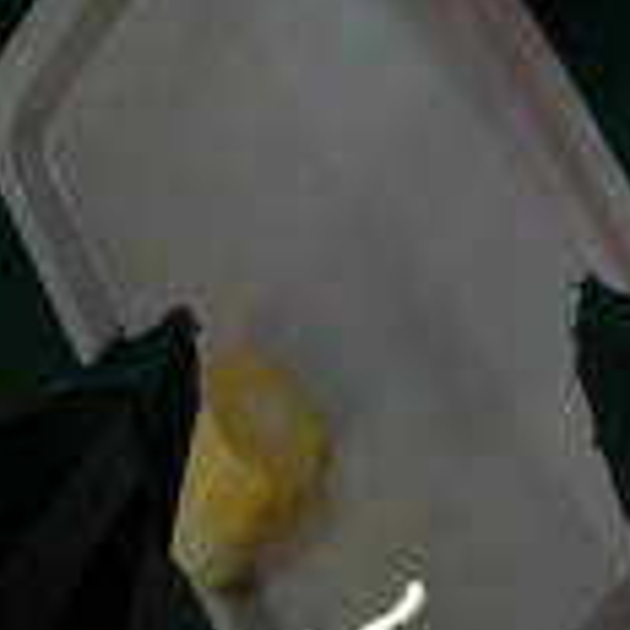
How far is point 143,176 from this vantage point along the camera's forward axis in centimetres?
27.1

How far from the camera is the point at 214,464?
8.94 inches

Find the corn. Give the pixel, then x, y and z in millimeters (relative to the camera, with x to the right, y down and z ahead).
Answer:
(247,464), at (-18, 29, 226)

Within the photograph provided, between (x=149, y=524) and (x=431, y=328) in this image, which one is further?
(x=431, y=328)

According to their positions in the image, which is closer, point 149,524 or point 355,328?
point 149,524

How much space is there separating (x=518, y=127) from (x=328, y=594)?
4.55 inches

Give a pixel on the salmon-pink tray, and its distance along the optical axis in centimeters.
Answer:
(404, 143), 24.3 centimeters

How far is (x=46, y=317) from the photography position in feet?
0.935

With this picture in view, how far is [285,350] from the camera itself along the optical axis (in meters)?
0.258

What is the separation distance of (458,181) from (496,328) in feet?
0.107

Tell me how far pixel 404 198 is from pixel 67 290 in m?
0.108

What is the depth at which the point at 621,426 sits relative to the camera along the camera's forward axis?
129 mm

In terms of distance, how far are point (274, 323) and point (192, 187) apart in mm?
41

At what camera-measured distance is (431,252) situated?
0.793 ft

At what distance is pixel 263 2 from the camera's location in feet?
0.838

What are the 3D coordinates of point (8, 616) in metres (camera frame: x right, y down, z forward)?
(-0.028, 0.021, 0.080)

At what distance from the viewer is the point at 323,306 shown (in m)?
0.253

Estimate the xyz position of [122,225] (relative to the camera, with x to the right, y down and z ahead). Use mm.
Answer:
(-62, -22, 274)
